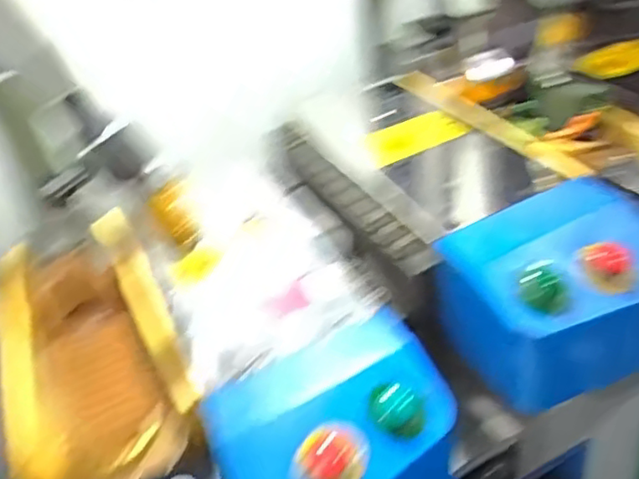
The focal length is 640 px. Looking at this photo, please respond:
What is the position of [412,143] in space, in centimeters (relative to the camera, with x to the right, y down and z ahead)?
(11.8, -12.2, 80.6)

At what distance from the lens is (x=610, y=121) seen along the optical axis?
2.661 ft

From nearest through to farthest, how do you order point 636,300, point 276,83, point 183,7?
point 636,300 → point 183,7 → point 276,83

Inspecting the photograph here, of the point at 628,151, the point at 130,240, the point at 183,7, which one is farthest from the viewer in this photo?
the point at 183,7

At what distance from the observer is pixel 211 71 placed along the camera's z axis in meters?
1.206

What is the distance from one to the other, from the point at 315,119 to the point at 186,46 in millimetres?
290

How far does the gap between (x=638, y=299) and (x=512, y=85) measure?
0.406 m

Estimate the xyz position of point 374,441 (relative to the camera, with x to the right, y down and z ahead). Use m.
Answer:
(0.050, 0.179, 0.572)

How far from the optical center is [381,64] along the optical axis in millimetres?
1195

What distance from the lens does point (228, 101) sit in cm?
126.8

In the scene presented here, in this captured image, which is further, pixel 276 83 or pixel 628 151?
pixel 276 83

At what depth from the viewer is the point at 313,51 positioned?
120.3 centimetres

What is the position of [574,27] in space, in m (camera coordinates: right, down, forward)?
(0.329, -0.275, 0.802)

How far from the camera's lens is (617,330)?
604 millimetres

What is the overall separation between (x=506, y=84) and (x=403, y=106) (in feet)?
1.108

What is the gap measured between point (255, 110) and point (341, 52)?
211 mm

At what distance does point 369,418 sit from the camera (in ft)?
1.910

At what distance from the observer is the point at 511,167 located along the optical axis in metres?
0.744

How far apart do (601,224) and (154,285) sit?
505 millimetres

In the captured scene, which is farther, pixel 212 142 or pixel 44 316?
pixel 212 142

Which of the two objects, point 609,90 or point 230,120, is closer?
point 609,90

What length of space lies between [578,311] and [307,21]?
2.579 feet

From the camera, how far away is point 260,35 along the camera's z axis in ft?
3.854
